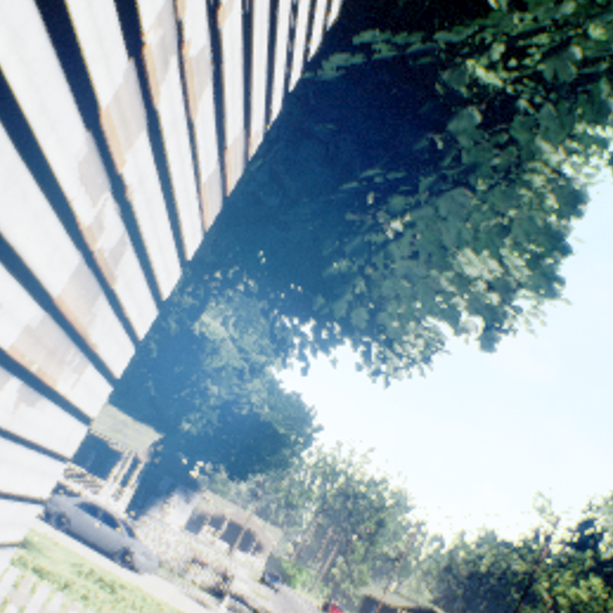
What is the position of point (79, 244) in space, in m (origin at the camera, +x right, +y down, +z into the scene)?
(-0.77, -0.20, 2.58)

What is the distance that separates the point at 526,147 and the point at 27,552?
16.5 m

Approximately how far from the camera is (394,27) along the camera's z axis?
12.6 metres

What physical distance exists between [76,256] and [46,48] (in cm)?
90

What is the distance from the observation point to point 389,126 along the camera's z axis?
12793mm

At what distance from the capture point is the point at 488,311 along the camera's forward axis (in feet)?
40.7

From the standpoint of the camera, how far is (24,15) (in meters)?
1.71

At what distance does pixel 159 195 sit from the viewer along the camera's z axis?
3132mm

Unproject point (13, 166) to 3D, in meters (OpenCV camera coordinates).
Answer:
(-0.75, -0.35, 1.94)

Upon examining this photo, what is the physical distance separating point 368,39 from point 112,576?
66.2 ft

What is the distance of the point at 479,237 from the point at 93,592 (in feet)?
47.1

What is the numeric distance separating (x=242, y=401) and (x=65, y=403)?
53212 millimetres

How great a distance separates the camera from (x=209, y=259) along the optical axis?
14270 millimetres

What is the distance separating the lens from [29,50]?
178 centimetres

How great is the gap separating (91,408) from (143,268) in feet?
2.61

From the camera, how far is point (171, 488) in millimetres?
63938

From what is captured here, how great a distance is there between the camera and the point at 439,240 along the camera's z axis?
13.0 metres

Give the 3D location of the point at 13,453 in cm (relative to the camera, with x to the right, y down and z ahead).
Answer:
(-116, 59, 292)
